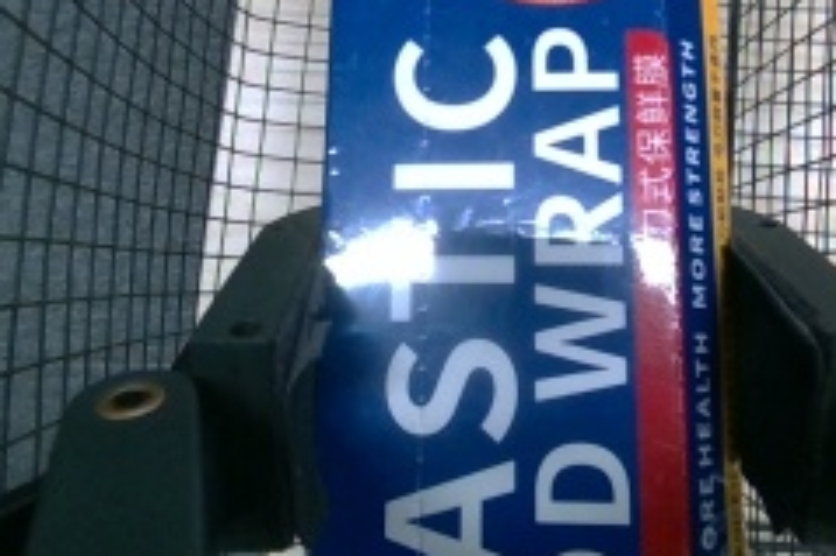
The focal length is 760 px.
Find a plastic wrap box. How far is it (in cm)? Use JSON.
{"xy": [515, 145], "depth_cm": 8.7}
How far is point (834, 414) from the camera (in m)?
0.070
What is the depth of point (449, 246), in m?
0.085
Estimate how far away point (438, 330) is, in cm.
8.3
